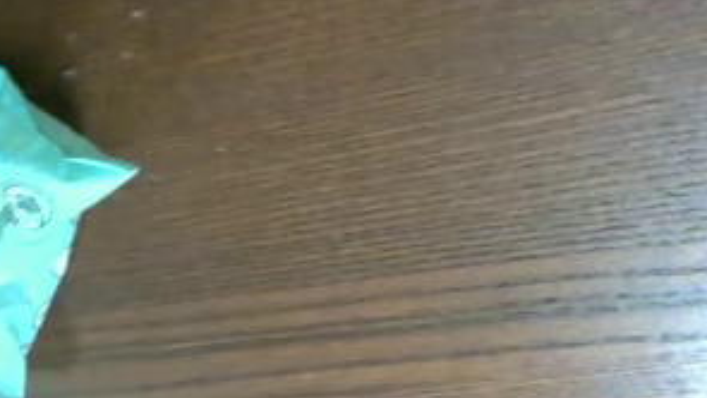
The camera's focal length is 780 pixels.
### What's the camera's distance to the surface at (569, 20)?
19.6cm.

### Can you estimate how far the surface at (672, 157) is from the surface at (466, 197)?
5.0cm.

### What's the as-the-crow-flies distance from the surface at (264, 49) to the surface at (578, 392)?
13.0cm.

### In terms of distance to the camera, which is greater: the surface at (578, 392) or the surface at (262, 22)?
The surface at (578, 392).

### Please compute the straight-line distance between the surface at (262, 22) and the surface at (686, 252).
12.3cm.

